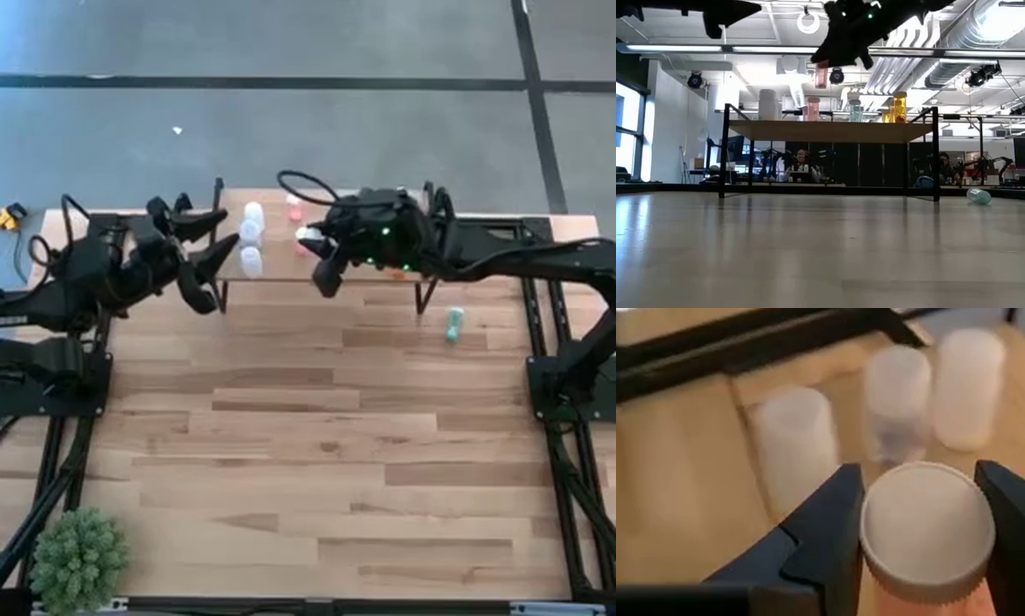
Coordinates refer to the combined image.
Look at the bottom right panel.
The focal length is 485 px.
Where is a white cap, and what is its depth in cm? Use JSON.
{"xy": [927, 522], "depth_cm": 9.0}
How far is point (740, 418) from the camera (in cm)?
49.3
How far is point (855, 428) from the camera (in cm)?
28.2
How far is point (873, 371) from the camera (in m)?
0.23
